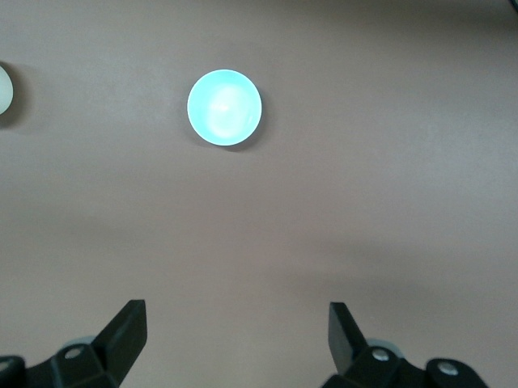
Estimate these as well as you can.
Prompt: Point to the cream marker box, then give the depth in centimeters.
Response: No cream marker box visible.

